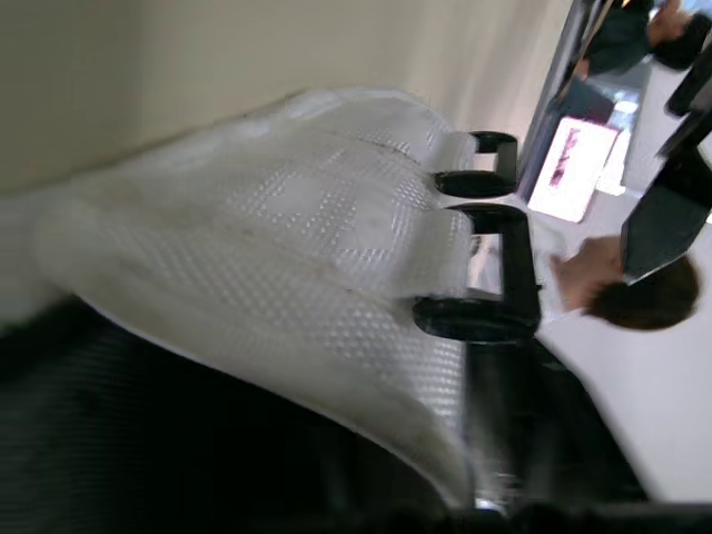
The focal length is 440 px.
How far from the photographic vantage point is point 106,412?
0.221 feet

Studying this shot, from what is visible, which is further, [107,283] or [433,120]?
[433,120]

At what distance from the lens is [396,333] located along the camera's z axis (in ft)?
0.238

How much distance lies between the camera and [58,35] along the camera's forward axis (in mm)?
68

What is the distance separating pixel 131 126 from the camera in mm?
84

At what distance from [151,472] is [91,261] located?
0.117ft

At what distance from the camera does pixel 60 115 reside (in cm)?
7.3

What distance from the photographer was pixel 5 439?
64mm

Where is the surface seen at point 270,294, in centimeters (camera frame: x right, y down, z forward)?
(-1.4, 0.4, 7.2)

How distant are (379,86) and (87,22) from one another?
90mm

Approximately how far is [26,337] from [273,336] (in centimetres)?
3.9

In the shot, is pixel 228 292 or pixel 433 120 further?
pixel 433 120

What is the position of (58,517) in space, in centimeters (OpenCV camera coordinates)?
(-4.7, 3.9, 6.6)

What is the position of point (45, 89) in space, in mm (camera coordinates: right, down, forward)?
(-51, -30, 70)

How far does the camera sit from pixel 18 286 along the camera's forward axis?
0.069 meters

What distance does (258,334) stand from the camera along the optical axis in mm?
70

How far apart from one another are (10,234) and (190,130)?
0.038 m

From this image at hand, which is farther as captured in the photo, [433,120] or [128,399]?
[433,120]

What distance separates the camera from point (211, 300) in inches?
2.79
